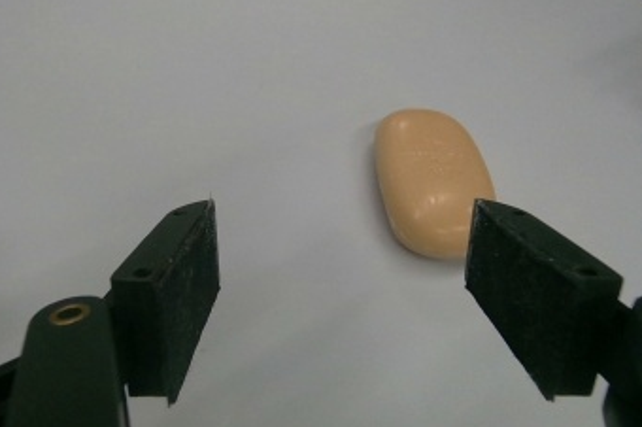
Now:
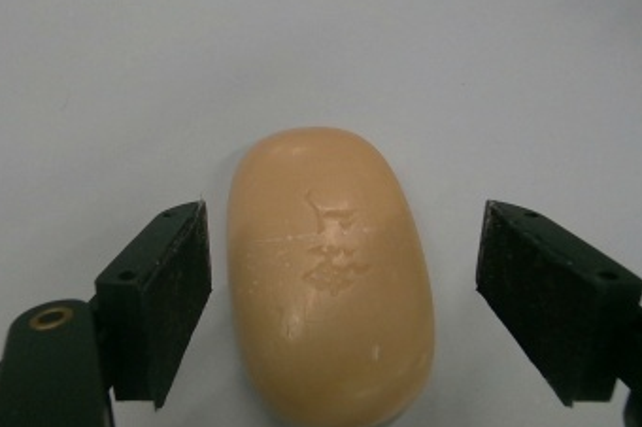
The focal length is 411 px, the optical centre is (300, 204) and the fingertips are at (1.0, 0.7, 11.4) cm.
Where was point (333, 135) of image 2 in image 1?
[437, 114]
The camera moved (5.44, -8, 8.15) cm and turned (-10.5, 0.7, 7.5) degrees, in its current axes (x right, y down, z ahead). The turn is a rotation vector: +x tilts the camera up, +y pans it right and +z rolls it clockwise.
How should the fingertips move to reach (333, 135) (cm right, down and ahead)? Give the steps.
Same point in image 1: (437, 114)
Lens distortion: small
Corrected for the turn = (437, 114) rotated by (10.5, -0.7, -7.5) degrees = (421, 13)
Parallax in y = 13 - 135 = -122 px
Pixels from centre = 13 - 204 = -191 px
Depth = (focal length * move down - pixels from centre * move ahead) / parallax = (411 * (-8) - (-191) * 8.15) / (-122) = (-3288 - (-1556.65)) / (-122) = -1731.35 / (-122) = 14.2 cm
Right of the camera = (x - centre x) * depth / focal length = (333 - 300) * 14.2 / 411 = 1.1 cm
Down from the camera = (y - centre y) * depth / focal length = (135 - 204) * 14.2 / 411 = -2.4 cm
Offset = (right, down, depth) - fingertips = (1.1, -2.4, 14.2) - (1.0, 0.7, 11.4) = (0.1, -3.1, 2.8) cm
Between the fingers? no
